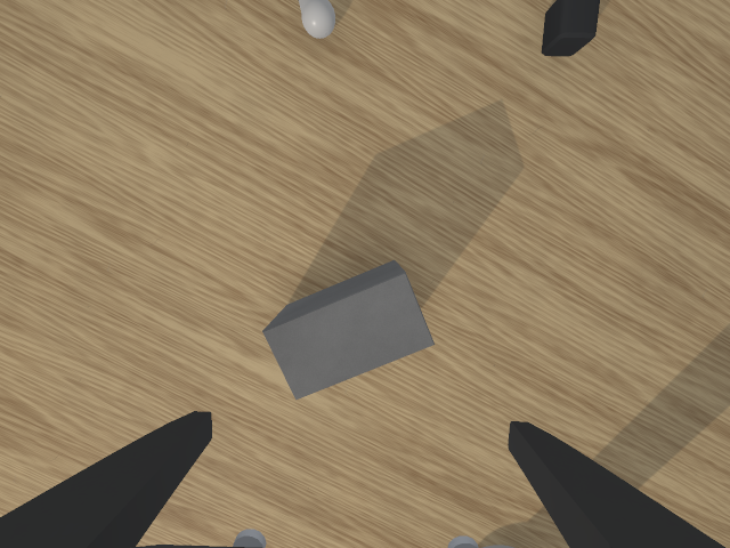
* **fingertip distance (the spot at pixel (659, 66)):** 34 cm
* **axial distance tip to the bulb:** 14 cm
* **lateral and vertical gripper move to the bulb:** left 3 cm / up 21 cm
* **distance, fingertips to the block:** 10 cm
* **the charger gripper-relative location:** right 14 cm / up 20 cm / forward 14 cm
